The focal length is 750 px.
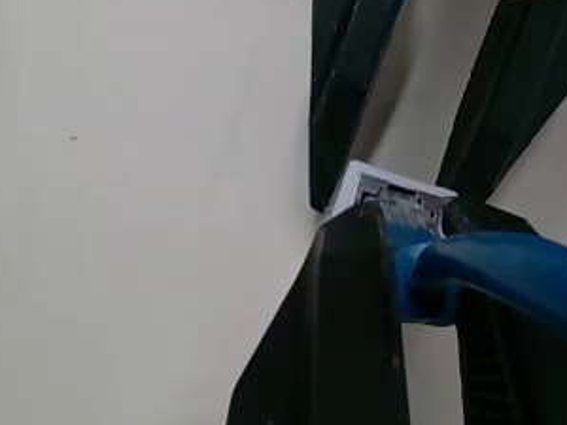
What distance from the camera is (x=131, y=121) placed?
162mm

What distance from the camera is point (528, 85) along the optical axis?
0.128 meters

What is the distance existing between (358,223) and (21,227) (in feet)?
0.323

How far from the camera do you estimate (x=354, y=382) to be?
0.064 meters

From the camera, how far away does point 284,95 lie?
0.531 feet

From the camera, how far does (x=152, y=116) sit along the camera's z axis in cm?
16.2

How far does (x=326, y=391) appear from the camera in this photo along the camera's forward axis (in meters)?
0.063

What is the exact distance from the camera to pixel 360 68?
0.430ft

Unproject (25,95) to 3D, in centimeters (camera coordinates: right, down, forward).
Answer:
(-5.5, -2.5, 16.3)

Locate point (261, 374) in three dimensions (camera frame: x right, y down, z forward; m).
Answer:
(-0.002, 0.015, 0.069)

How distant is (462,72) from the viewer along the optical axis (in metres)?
0.161

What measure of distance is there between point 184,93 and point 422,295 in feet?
0.311

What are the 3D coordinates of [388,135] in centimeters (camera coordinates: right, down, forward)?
(2.3, -1.7, 16.0)

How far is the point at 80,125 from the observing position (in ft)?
0.533

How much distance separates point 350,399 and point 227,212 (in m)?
0.100

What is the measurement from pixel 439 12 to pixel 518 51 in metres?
0.039
